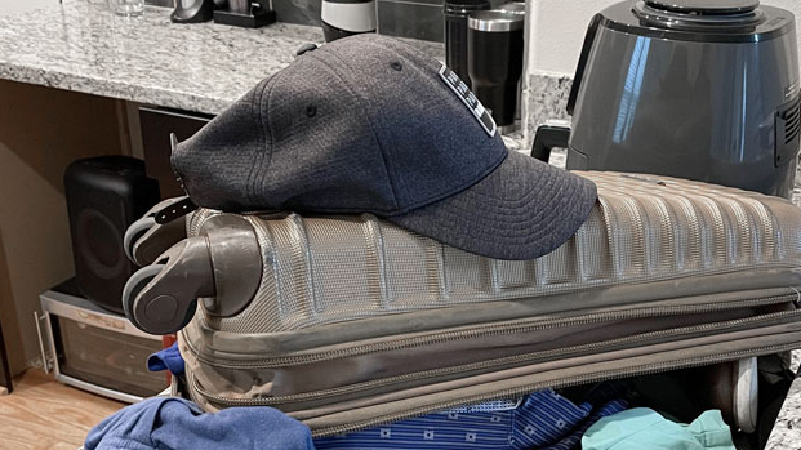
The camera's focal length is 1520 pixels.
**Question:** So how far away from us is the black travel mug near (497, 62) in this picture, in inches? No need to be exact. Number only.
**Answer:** 82

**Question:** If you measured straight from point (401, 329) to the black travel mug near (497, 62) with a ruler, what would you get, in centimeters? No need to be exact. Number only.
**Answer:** 112

